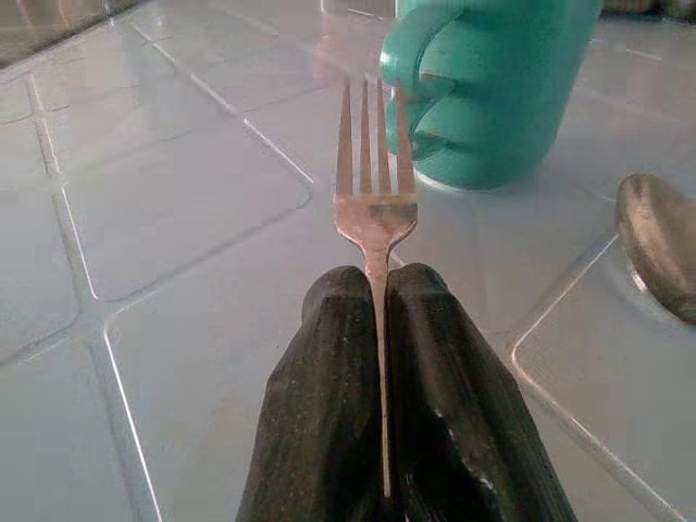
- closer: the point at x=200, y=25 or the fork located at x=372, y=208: fork located at x=372, y=208
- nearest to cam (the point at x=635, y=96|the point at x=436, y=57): point at x=436, y=57
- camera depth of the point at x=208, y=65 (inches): 14.0
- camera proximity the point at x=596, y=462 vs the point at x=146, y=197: point at x=596, y=462
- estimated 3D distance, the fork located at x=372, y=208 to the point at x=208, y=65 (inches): 11.7
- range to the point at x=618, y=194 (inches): 7.4
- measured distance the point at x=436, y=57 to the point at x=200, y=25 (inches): 15.7
